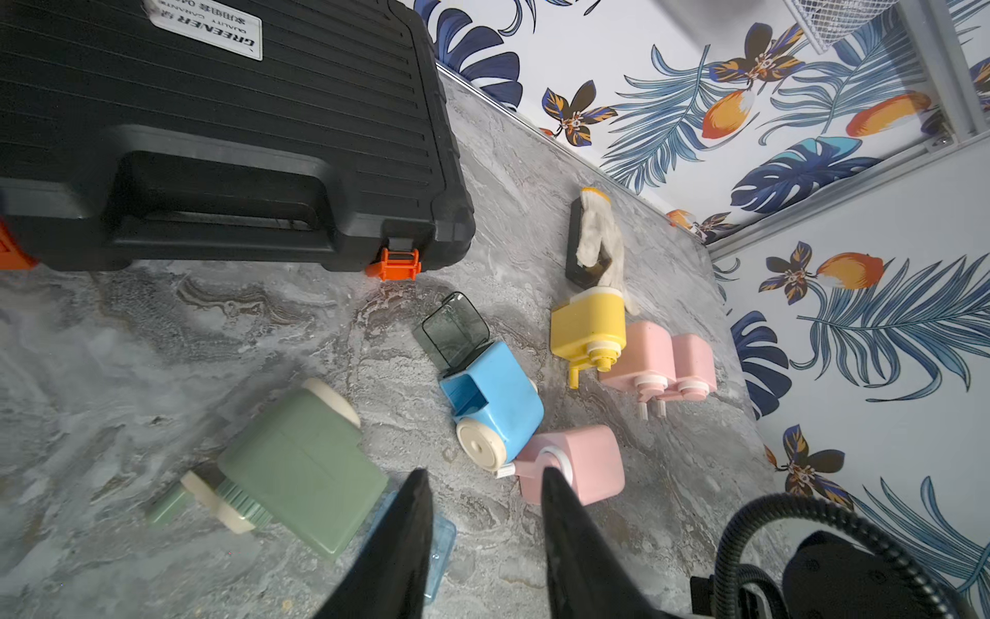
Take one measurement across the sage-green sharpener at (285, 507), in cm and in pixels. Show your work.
Physical size ≈ 7.8 cm
Edges: (233, 443), (325, 556)
Size in pixels = √((325 − 233)² + (556 − 443)²) = 146 px
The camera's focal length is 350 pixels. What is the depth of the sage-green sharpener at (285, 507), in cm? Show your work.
Distance from the camera = focal length × physical size ÷ size in pixels = 350 × 7.8 ÷ 146 = 18.7 cm
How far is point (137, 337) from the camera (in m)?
0.220
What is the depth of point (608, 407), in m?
0.437
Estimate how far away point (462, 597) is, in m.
0.270
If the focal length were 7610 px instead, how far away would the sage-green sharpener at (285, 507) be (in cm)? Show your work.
Distance from the camera = focal length × physical size ÷ size in pixels = 7610 × 7.8 ÷ 146 = 406.6 cm
